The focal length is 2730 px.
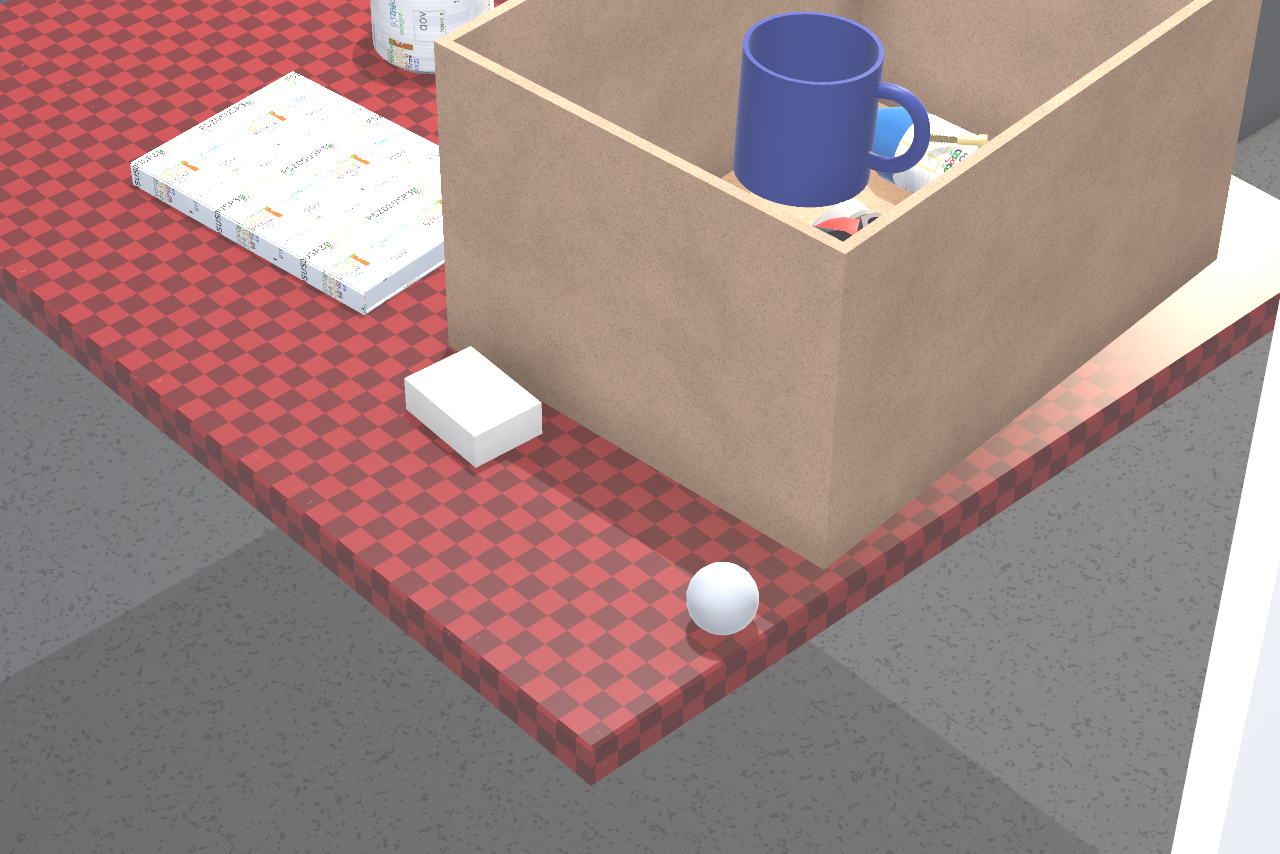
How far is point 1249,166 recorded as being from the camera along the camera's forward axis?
3110 mm

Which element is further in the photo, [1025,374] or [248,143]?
[248,143]

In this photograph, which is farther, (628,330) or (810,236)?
(628,330)

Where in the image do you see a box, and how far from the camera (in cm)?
[473,406], 160.6 cm

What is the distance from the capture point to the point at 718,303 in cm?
148.7

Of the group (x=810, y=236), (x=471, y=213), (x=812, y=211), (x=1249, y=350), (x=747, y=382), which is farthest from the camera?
(x=1249, y=350)

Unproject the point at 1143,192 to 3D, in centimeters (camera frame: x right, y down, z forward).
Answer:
(30.1, -14.0, 163.5)

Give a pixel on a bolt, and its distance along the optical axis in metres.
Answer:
(961, 139), 1.760 metres

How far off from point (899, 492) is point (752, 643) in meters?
0.139

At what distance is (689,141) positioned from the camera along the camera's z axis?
177.8cm

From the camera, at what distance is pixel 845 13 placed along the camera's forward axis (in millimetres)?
1852

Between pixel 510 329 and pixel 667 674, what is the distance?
0.268 meters

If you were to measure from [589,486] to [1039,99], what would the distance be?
0.434m

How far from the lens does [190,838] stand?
2327 millimetres

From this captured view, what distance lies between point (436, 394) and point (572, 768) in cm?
27.0

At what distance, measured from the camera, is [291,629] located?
8.277ft

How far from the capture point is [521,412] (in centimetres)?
160.3

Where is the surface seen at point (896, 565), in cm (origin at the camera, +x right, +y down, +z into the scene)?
(14.7, 7.9, 156.1)

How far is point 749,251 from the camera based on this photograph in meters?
1.447
